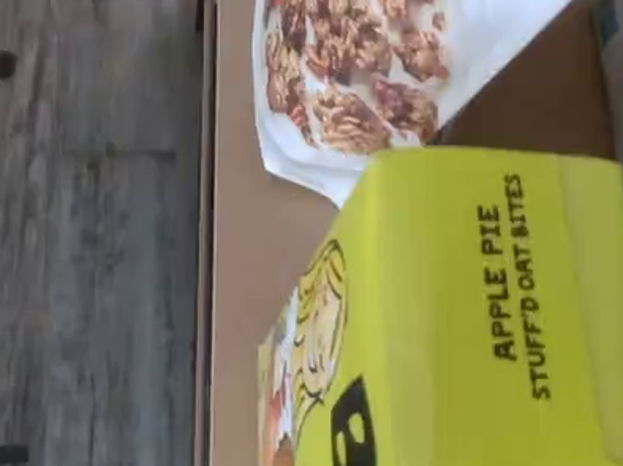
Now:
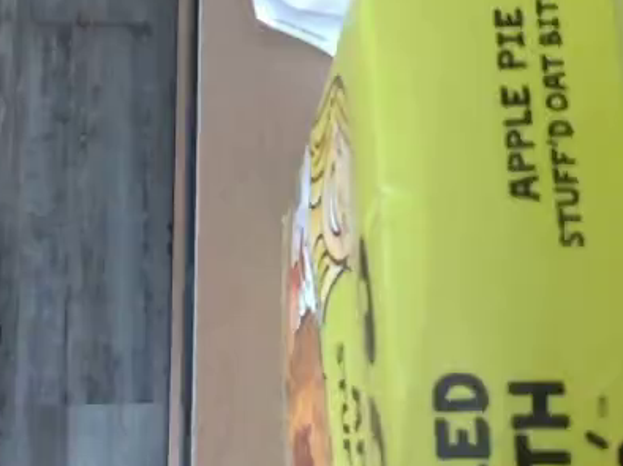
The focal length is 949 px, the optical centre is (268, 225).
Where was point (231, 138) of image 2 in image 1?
[243, 274]
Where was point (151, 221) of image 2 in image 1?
[174, 340]
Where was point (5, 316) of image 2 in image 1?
[32, 436]
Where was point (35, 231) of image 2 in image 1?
[63, 351]
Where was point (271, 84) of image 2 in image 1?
[278, 226]
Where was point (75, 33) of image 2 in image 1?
[104, 163]
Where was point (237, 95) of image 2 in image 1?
[249, 236]
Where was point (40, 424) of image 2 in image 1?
out of view
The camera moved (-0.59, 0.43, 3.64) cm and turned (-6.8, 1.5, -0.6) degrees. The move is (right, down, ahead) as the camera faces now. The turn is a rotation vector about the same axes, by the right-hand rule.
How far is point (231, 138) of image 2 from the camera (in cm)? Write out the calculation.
Same point in image 1: (243, 274)
Lens distortion: small
Without the rotation = (243, 274) rotated by (6.8, -1.5, 0.6) degrees = (218, 161)
Shift in y = 161 - 138 = 23 px
Pixels from centre = 161 - 225 = -64 px
Depth = (focal length * move down - pixels from centre * move ahead) / shift = (949 * 0.43 - (-64) * 3.64) / 23 = (408.07 - (-232.96)) / 23 = 641.03 / 23 = 27.9 cm
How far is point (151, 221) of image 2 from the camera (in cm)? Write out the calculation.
Same point in image 1: (174, 340)
Lens distortion: small
Without the rotation = (174, 340) rotated by (6.8, -1.5, 0.6) degrees = (149, 226)
Shift in y = 226 - 221 = 5 px, too small to triangulate
Depth by eye ~ 101.5 cm
